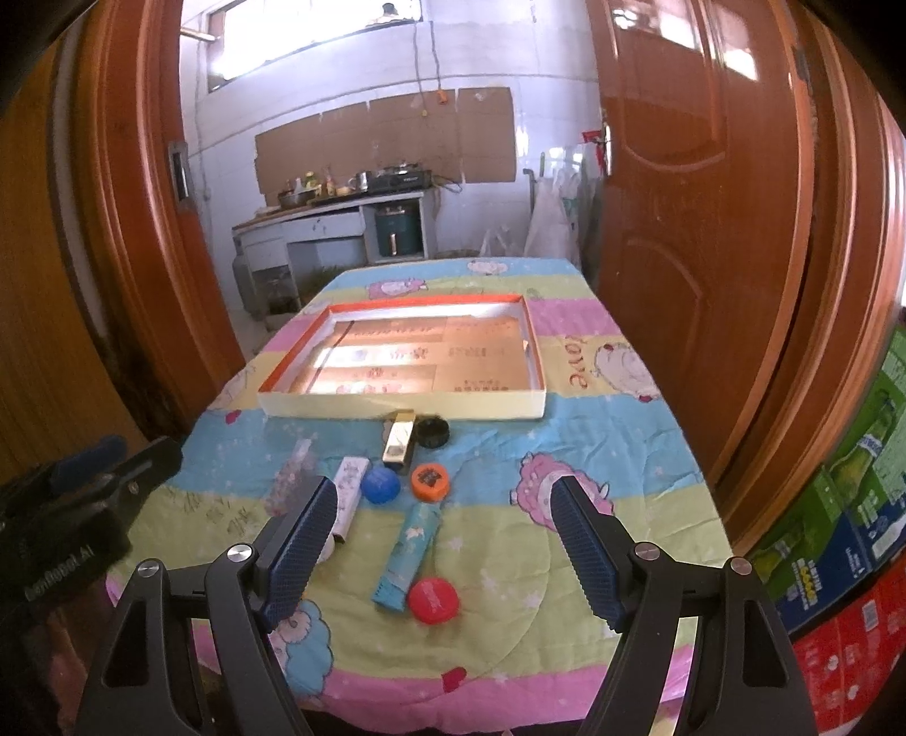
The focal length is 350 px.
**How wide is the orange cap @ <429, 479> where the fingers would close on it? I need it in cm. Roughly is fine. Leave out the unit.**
3

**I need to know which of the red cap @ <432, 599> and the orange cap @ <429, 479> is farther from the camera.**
orange cap

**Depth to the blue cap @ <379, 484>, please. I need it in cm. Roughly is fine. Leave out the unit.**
26

